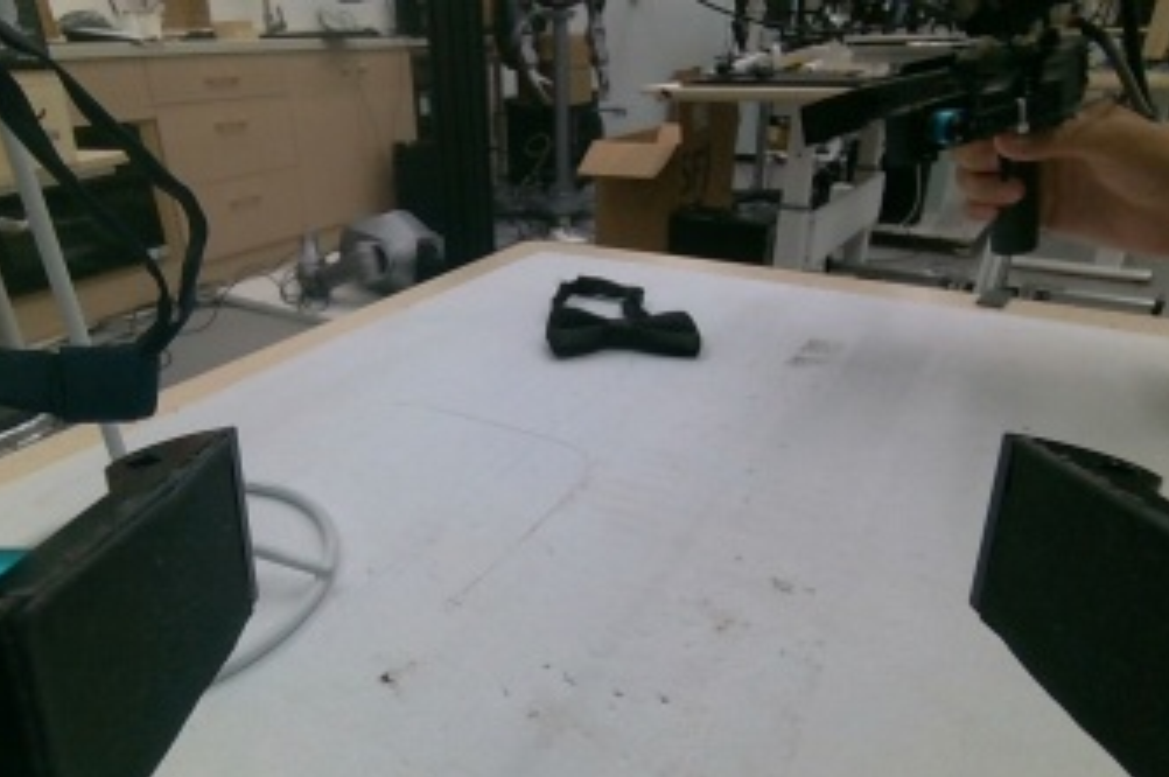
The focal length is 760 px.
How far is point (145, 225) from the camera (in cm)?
261.4
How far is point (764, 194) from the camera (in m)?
3.58
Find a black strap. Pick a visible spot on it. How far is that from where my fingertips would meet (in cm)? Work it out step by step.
Where the fingertips would meet: at (600, 469), depth ≈ 11.4 cm
Black strap: at (663, 334), depth ≈ 48.3 cm
Ahead = object depth − fingertip depth = 48.3 − 11.4 = 36.9 cm
Right of the fingertips ≈ 7.1 cm
Down from the fingertips ≈ -6.2 cm
Straight-line distance = √(ahead² + right² + down²) = √(36.9² + 7.1² + (-6.2)²) = 38.1 cm
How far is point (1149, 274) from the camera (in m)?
2.59
